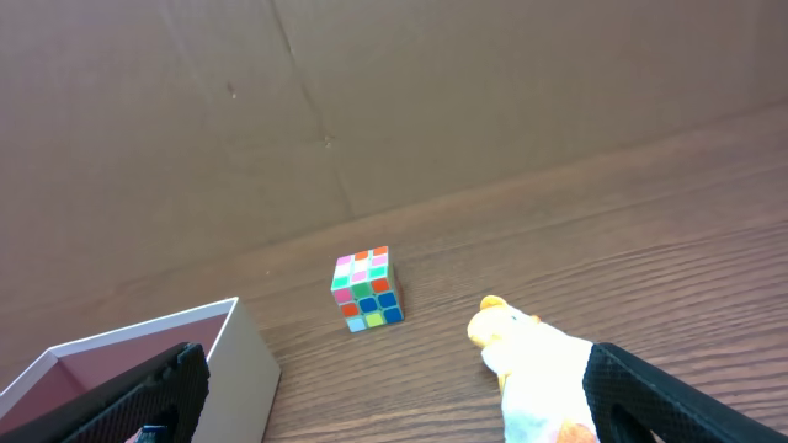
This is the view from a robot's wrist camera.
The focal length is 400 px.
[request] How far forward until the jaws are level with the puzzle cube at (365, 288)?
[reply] Approx. 244 mm.
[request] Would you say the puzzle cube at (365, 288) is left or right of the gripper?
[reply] Left.
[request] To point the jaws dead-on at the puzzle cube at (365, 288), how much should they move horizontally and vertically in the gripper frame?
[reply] Left 26 mm and down 144 mm.
